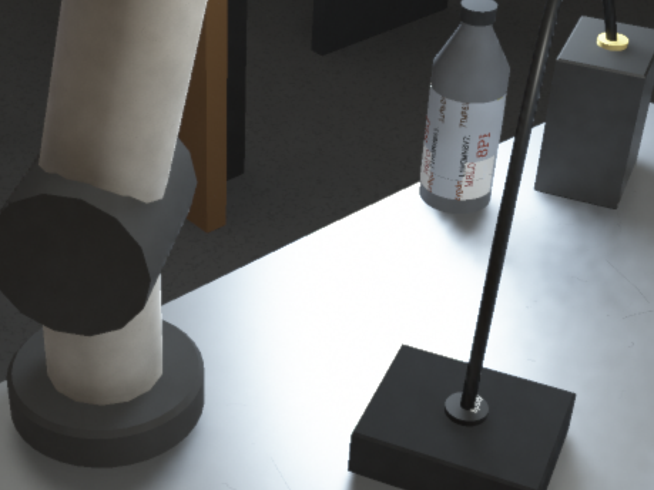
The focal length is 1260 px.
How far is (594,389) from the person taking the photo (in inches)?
37.47

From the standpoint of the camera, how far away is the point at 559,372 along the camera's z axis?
3.168 feet

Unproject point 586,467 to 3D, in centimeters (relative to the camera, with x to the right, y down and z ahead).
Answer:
(17.8, 15.4, 88.3)

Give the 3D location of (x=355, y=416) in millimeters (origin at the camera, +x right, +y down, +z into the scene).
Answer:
(20, 124, 912)

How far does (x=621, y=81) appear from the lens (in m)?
1.089

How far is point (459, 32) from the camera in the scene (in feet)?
3.506

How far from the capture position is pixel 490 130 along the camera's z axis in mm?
1098

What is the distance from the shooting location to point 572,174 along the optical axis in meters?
1.153

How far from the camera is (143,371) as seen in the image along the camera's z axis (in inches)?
33.71

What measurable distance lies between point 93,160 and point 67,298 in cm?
9.6

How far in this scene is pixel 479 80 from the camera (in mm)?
1065

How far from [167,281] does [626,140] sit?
4.566ft
